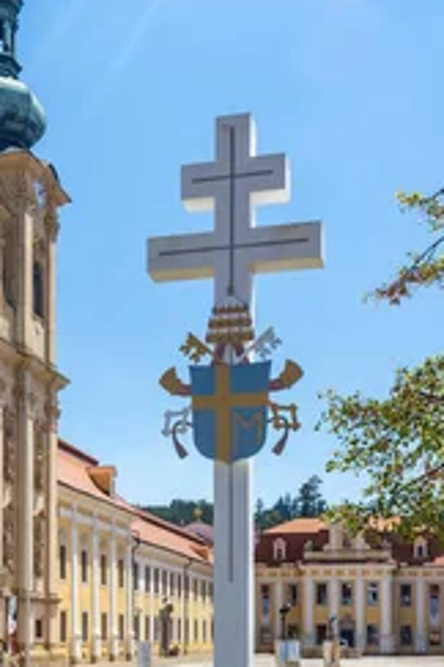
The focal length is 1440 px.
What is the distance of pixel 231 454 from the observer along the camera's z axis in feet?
105

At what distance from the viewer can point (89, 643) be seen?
70.0 meters

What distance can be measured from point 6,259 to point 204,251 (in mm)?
25582

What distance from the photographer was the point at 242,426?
32.1 metres

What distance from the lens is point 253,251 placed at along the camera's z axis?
32.8 metres

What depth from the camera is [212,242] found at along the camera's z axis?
33.0 m

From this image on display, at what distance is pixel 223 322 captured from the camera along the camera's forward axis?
32671 mm

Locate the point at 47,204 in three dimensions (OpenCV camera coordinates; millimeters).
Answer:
(-7354, -5444, 60505)

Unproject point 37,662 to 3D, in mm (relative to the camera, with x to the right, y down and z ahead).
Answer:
(-7228, 12860, 55815)

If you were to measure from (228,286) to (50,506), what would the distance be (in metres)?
28.9

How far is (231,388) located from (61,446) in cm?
4652

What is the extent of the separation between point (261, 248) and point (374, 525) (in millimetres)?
22361

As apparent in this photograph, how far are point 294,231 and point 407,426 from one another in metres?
22.7

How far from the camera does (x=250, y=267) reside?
108ft

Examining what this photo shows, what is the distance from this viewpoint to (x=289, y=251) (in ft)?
107

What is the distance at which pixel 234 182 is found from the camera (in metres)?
33.2

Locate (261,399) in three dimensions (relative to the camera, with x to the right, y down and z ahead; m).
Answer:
(0.87, 1.46, 32.02)

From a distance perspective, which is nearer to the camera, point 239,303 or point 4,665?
point 239,303

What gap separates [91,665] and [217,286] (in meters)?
39.4
